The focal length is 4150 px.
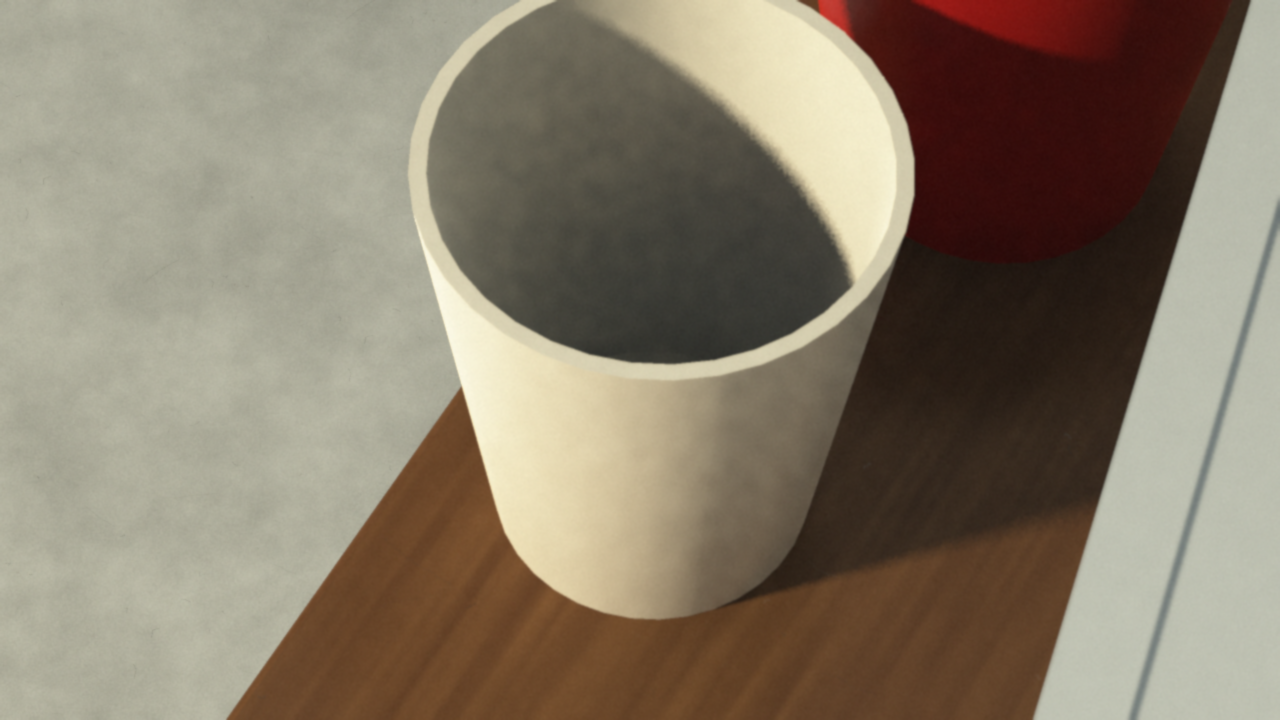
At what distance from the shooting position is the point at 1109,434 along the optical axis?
0.780m

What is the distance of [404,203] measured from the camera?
1.829 m

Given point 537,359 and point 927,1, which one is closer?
point 537,359

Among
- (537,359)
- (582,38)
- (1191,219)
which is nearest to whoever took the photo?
(1191,219)

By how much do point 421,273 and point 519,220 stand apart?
1.072 m

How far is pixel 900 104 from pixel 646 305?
6.1 cm

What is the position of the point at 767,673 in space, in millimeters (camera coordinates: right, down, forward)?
(23, 57, 751)

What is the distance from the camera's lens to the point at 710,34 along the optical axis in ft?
2.354

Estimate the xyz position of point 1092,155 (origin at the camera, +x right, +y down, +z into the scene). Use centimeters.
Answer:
(8.3, -3.8, 76.5)

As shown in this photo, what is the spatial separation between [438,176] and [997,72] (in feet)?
0.345

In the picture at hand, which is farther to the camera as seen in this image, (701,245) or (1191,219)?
(701,245)

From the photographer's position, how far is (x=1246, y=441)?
47.3cm

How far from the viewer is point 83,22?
6.171ft

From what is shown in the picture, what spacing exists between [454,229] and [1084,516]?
0.138 meters

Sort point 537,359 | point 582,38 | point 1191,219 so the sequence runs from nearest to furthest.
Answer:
point 1191,219 → point 537,359 → point 582,38

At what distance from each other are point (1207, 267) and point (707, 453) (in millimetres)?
217

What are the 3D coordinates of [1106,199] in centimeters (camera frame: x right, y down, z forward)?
(8.9, -3.0, 78.7)

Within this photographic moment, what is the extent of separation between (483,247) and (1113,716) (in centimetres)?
29.5

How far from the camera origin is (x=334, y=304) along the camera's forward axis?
1.800 m

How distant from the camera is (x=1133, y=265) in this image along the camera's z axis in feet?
2.627

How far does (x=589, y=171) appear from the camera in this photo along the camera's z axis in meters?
0.742

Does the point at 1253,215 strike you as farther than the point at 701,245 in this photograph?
No

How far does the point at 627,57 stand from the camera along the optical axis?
0.723m
